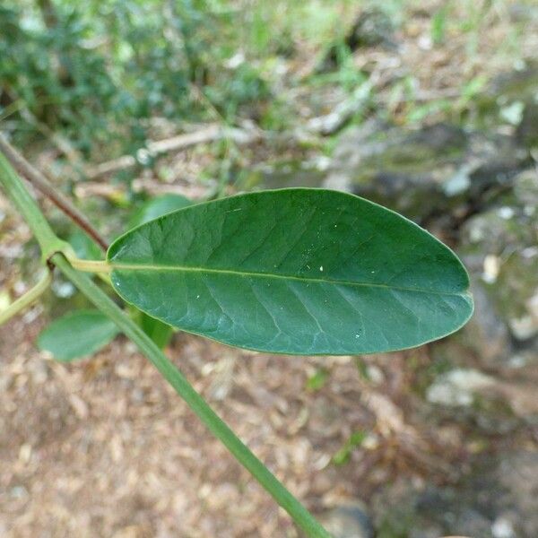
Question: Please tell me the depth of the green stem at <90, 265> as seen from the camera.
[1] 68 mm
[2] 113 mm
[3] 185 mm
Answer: [3] 185 mm

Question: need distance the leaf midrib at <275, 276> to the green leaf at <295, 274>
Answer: 4 mm

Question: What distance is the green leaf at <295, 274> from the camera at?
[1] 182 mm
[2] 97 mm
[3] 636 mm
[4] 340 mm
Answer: [1] 182 mm

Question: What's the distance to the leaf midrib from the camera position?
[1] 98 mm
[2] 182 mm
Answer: [2] 182 mm

